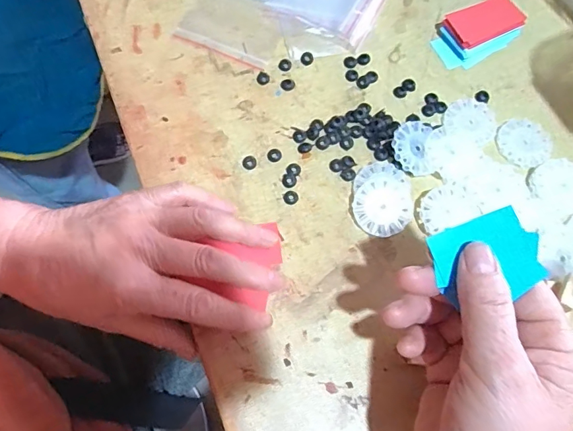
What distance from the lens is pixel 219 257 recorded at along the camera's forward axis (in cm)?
26.2

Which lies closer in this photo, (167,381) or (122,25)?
(122,25)

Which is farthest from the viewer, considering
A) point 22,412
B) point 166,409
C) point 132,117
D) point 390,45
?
point 166,409

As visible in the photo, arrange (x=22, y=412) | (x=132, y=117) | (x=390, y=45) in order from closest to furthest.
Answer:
(x=22, y=412), (x=132, y=117), (x=390, y=45)

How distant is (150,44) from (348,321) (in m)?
0.26

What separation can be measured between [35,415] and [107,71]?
245mm

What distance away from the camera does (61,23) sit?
490 millimetres

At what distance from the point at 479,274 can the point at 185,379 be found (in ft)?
1.17

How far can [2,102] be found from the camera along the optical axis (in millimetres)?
439

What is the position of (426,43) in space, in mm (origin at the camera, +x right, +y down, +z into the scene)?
(116, -143, 373)

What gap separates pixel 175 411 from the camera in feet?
1.49

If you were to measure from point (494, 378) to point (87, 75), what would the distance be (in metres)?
0.55

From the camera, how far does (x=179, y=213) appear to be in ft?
0.90

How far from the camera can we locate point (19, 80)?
1.440ft

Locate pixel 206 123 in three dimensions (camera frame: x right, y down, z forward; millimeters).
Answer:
(-59, -69, 334)

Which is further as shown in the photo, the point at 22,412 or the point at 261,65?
the point at 261,65

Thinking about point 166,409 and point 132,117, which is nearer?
point 132,117

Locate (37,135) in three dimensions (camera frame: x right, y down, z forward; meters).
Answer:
(-0.277, -0.088, 0.498)

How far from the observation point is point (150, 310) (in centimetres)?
25.5

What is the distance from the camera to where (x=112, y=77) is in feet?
1.12

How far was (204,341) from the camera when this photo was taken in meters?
0.28

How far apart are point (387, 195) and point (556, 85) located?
185mm

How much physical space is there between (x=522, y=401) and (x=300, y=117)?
9.24 inches
